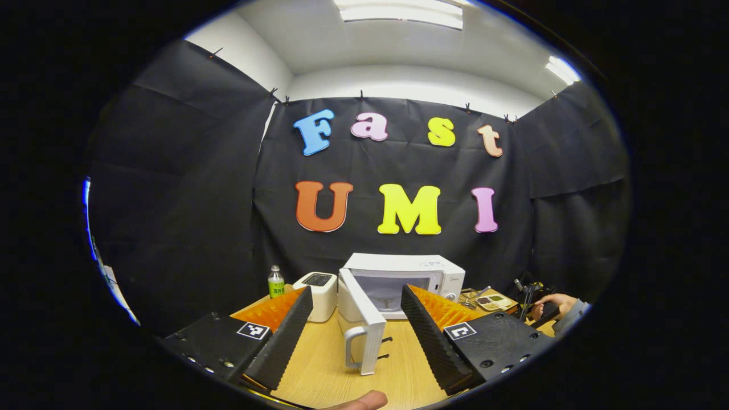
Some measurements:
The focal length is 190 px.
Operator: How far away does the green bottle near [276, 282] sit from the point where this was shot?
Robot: 51.8 centimeters
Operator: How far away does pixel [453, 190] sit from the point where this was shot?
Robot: 89.8 centimeters
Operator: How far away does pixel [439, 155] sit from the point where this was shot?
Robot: 92.6 centimeters
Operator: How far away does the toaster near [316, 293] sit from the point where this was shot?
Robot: 47.3 centimeters
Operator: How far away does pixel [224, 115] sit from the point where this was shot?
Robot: 61.1 centimeters
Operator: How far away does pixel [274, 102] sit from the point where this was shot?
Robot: 93.1 centimeters
